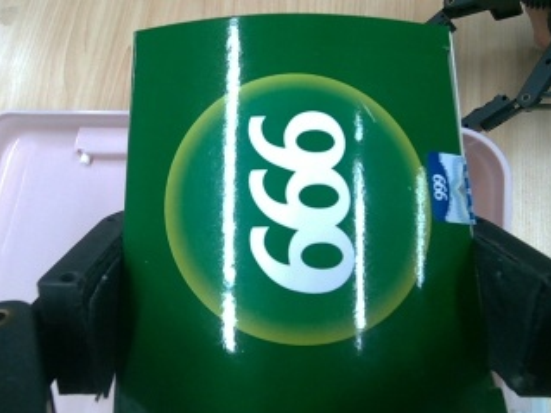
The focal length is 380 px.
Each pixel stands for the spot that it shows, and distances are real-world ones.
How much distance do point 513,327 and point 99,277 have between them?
74 mm

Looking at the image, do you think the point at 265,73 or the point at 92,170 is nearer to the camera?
the point at 265,73

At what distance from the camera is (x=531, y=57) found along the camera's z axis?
339 mm

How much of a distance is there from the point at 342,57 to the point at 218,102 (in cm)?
2.6

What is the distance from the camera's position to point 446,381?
2.78 inches

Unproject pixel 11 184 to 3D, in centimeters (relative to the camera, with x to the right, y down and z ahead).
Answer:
(-18.7, -1.6, 25.0)

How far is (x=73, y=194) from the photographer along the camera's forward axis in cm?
24.1

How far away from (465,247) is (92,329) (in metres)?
0.071

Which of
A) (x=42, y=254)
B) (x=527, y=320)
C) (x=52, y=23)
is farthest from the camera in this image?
(x=52, y=23)

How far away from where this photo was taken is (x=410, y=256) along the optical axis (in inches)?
2.84

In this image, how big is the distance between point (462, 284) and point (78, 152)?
242 mm

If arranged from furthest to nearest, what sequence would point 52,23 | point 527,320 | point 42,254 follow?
point 52,23 → point 42,254 → point 527,320

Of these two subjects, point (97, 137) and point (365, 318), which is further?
point (97, 137)

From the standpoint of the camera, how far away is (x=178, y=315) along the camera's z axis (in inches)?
2.69

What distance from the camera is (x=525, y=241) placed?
303mm

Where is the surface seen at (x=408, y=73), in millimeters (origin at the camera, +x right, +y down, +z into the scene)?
(26, -27, 77)

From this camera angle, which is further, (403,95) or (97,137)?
(97,137)

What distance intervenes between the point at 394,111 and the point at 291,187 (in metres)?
0.026

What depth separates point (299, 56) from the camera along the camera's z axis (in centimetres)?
7.3

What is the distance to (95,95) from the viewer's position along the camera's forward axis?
358mm

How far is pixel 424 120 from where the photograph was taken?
7.6 centimetres

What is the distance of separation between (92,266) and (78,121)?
208 mm

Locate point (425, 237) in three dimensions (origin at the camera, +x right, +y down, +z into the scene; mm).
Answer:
(28, 6, 73)
